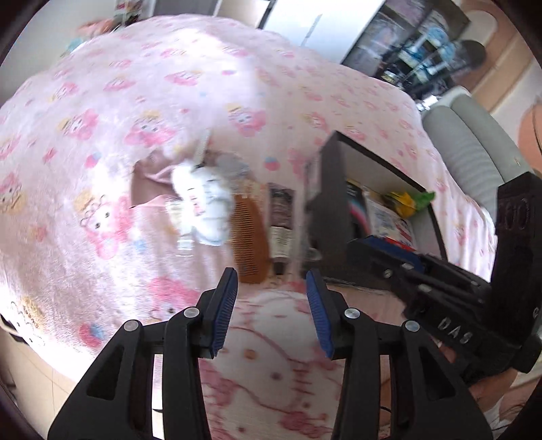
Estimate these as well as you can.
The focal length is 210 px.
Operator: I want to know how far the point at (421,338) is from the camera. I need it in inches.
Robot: Roughly 2.2 in.
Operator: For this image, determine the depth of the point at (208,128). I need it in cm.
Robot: That's 35.0 cm.
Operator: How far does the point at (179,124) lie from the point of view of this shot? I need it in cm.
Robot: It's 32.4 cm away.
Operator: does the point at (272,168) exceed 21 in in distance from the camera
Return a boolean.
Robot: False
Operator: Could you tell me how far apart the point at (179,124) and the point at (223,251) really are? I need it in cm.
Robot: The distance is about 24.6 cm.
